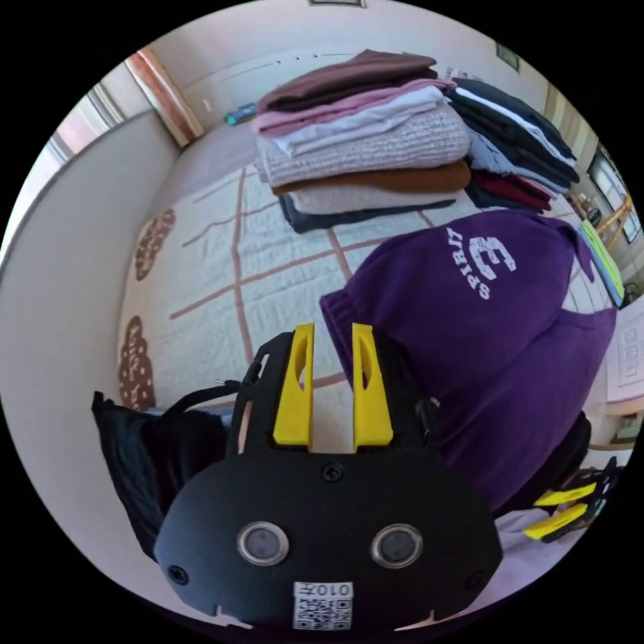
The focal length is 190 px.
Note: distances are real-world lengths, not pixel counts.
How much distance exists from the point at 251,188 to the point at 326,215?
322mm

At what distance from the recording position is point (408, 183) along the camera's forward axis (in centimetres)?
26.6

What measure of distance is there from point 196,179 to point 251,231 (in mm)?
611

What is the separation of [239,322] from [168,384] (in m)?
0.235

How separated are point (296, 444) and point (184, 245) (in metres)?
0.611

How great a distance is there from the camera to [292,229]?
1.229 feet

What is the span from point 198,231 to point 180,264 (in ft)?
0.371

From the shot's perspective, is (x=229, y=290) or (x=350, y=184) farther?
(x=229, y=290)

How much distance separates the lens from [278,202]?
40.9cm

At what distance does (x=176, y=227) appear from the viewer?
46.9 cm

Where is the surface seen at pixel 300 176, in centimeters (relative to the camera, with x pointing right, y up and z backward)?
(-3.2, 21.2, -21.2)

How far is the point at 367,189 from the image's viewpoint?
10.74 inches

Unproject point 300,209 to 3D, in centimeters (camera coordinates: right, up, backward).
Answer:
(-4.3, 22.0, -30.7)

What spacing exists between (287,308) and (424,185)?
0.363 meters

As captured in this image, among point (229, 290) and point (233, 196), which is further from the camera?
point (233, 196)

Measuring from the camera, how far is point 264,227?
39.1 centimetres

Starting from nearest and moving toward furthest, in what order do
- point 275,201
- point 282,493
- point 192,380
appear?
1. point 282,493
2. point 192,380
3. point 275,201

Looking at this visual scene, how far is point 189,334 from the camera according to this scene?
1.144 ft

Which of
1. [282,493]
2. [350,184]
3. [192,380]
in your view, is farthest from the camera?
[192,380]

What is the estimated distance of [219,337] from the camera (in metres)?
0.336

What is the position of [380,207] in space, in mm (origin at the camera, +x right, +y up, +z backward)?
(114, 243, -324)

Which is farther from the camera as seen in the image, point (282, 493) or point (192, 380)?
point (192, 380)

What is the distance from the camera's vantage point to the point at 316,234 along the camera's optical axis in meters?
0.362
